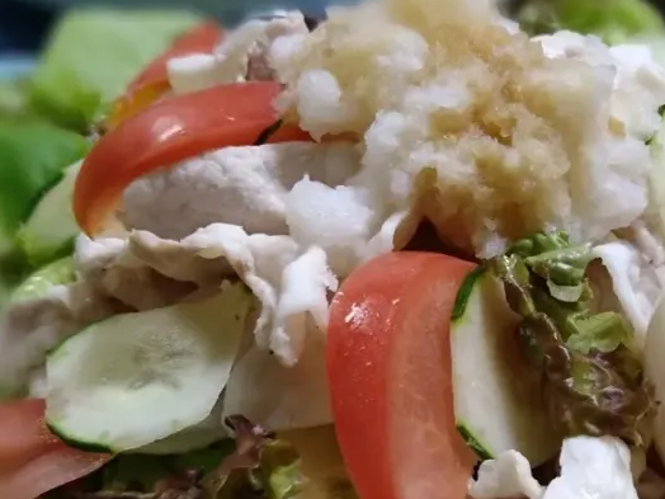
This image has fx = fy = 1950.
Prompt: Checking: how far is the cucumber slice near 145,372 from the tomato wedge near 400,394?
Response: About 0.037 metres.

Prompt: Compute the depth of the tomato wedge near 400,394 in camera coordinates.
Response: About 0.261 metres.

